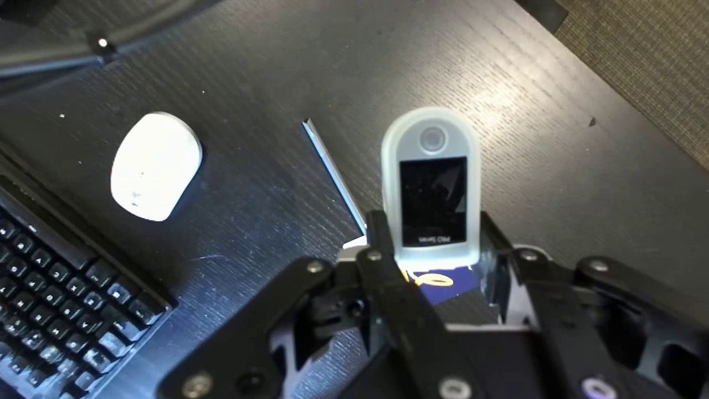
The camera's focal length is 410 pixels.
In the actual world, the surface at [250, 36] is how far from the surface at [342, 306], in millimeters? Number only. 320
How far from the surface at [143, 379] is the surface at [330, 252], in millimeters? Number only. 227
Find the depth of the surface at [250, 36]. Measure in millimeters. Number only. 368
